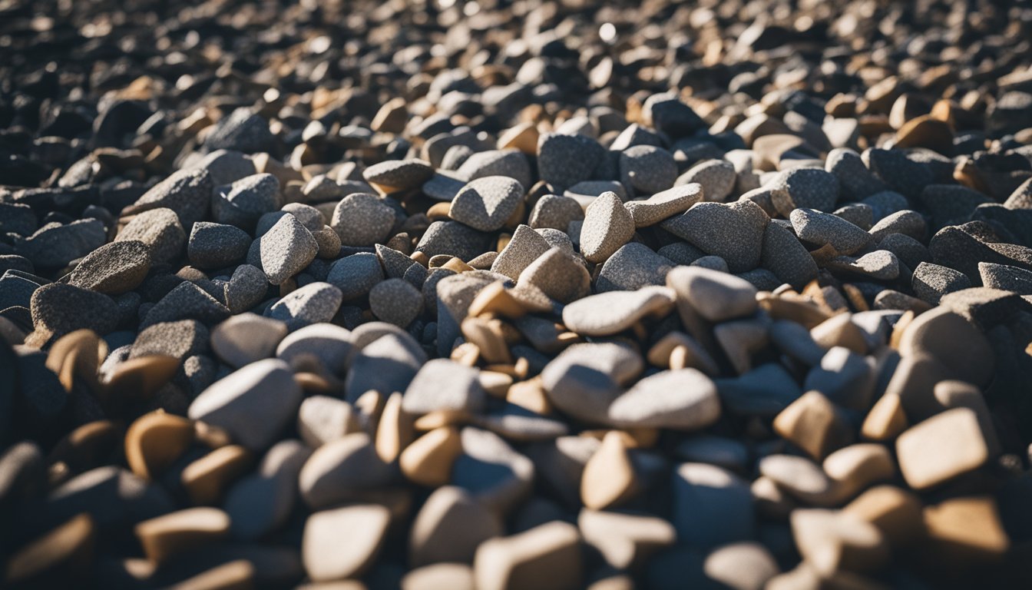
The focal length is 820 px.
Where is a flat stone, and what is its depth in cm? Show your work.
Location: (251, 403)
Edge pixels: (191, 418), (300, 389)
Size in the image = √((300 − 191)² + (418 − 389)²) = 113 px
Real size ≈ 3.1 cm
Depth = focal length × real size / size in the image = 820 × 3.1 / 113 = 22.5 cm
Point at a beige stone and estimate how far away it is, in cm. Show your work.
Location: (941, 449)
Edge pixels: (900, 469), (980, 428)
Size in the image = √((980 − 900)² + (469 − 428)²) = 90 px
Real size ≈ 2.3 cm
Depth = focal length × real size / size in the image = 820 × 2.3 / 90 = 21.0 cm
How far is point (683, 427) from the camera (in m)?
0.215
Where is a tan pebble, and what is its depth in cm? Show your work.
Location: (837, 541)
Edge pixels: (792, 526), (888, 557)
Size in the image = √((888 − 792)² + (557 − 526)²) = 101 px
Real size ≈ 2.3 cm
Depth = focal length × real size / size in the image = 820 × 2.3 / 101 = 18.7 cm
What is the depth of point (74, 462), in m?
0.223
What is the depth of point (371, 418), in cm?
22.3
